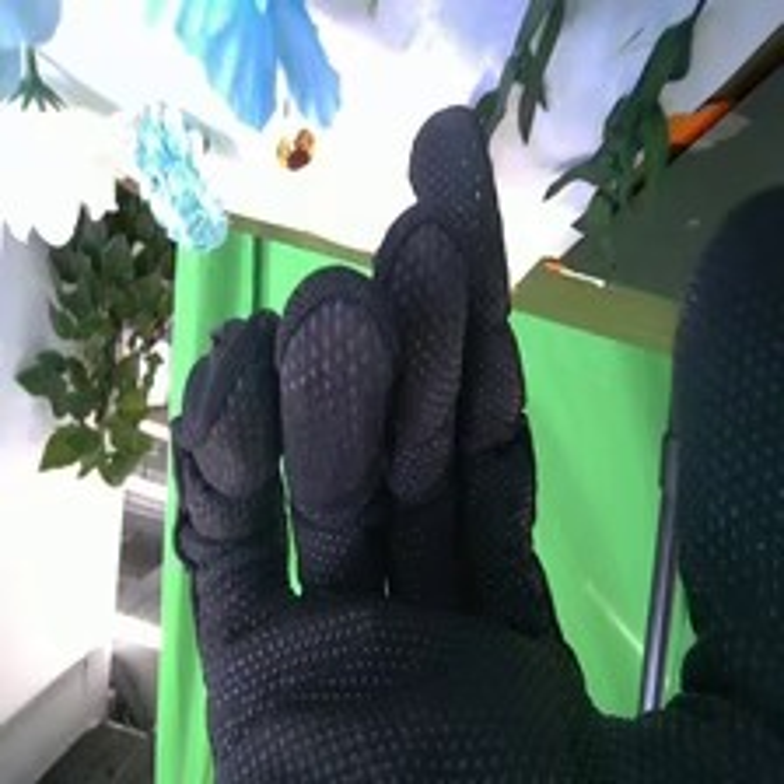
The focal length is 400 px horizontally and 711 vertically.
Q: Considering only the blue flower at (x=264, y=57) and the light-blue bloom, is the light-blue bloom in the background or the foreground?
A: the background
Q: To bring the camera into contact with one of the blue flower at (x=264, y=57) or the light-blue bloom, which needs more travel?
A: the light-blue bloom
